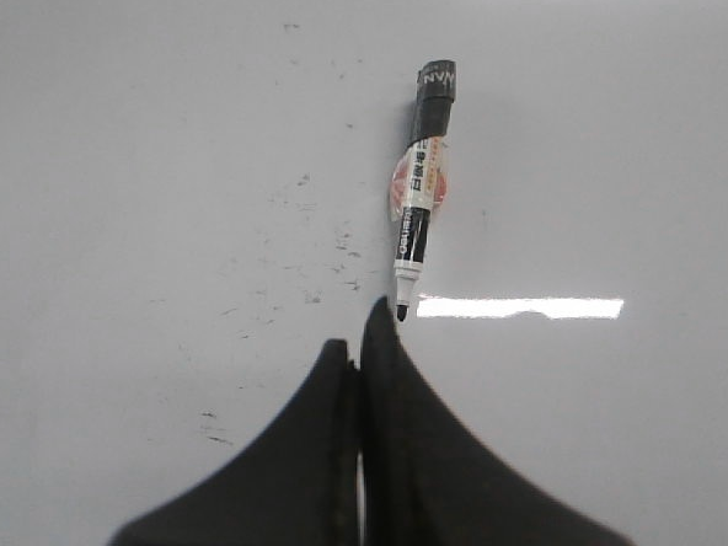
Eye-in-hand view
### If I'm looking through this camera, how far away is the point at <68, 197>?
34.0 cm

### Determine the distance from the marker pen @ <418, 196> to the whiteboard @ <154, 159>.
15.2 cm

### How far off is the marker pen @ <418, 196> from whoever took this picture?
30.9 cm

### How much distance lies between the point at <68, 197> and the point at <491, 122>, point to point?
24.1 cm

